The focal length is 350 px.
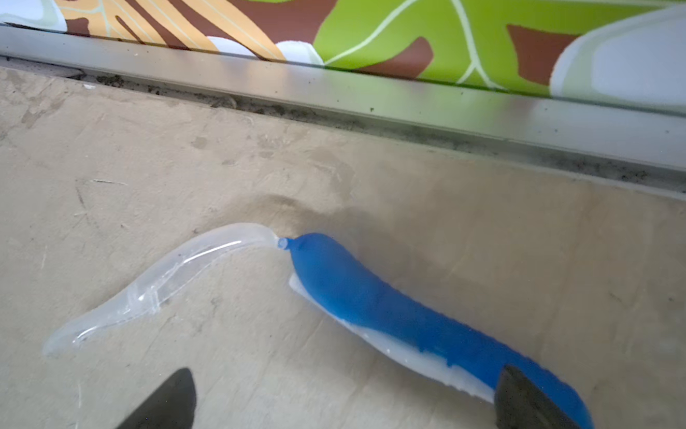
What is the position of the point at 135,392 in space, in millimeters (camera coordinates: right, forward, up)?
(-85, 147, -67)

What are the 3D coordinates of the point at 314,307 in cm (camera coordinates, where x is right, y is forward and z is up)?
(-1.1, 13.9, -3.3)

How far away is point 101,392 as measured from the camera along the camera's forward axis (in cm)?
15.0

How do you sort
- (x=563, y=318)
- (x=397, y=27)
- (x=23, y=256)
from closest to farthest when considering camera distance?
(x=563, y=318) → (x=397, y=27) → (x=23, y=256)

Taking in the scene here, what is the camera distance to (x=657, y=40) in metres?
0.12

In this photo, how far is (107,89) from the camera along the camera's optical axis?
19.1cm

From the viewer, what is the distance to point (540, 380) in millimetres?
106

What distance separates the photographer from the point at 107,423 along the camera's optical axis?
0.15 m

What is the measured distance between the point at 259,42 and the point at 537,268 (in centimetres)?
16.7

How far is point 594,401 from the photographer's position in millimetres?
114

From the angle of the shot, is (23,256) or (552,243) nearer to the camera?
(552,243)

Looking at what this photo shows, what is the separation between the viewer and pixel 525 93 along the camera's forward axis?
158 millimetres

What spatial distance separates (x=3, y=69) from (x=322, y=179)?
0.743ft

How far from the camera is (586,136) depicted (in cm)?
14.0

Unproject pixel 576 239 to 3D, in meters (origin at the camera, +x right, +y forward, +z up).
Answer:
(0.082, 0.124, -0.008)

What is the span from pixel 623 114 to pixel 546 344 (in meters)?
0.09

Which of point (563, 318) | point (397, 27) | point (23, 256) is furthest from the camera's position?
point (23, 256)

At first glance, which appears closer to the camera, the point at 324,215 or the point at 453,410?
the point at 453,410

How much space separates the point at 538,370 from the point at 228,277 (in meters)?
0.12

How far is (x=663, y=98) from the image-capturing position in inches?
5.37

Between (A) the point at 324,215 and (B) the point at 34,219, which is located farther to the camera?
(B) the point at 34,219

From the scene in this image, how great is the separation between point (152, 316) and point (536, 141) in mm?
175

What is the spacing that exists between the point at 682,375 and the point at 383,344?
0.09m
